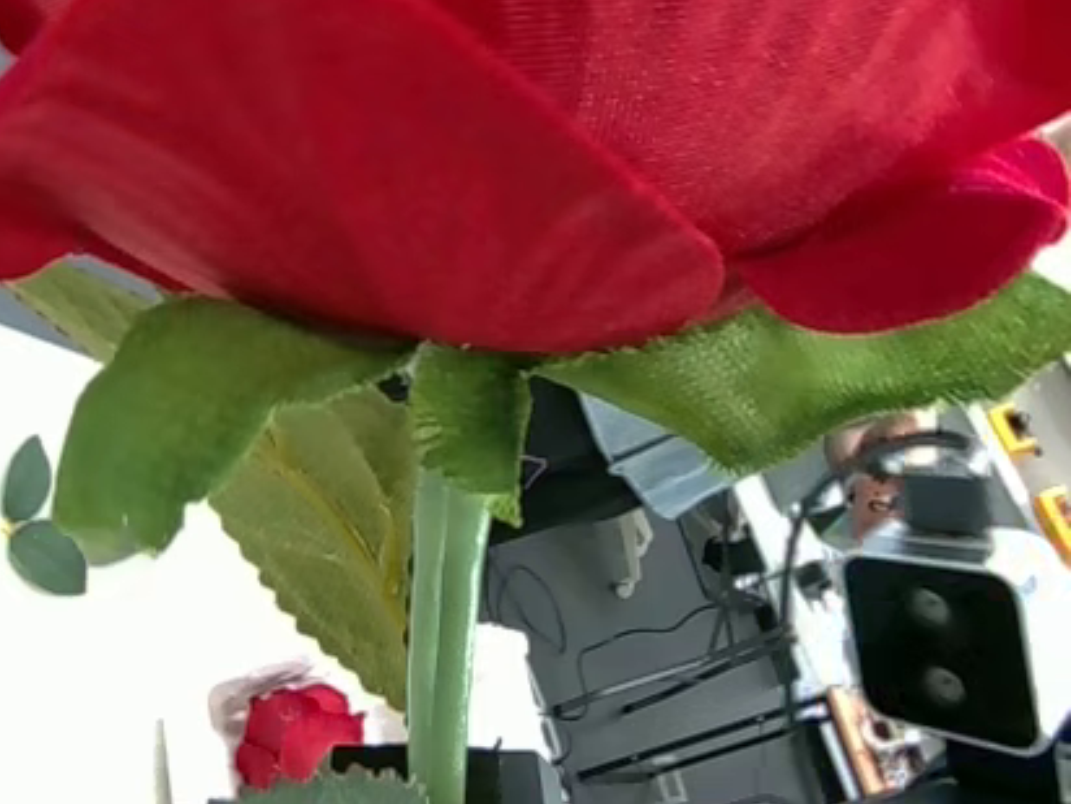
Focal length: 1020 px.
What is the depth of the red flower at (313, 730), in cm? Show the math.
True size ≈ 7.1 cm
Edge pixels: (241, 745), (363, 720)
Size in pixels = √((363 − 241)² + (745 − 720)²) = 125 px
Distance from the camera = focal length × true size ÷ size in pixels = 1020 × 7.1 ÷ 125 = 57.9 cm
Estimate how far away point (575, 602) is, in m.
3.261
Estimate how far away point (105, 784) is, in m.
0.523
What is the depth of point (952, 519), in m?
0.224
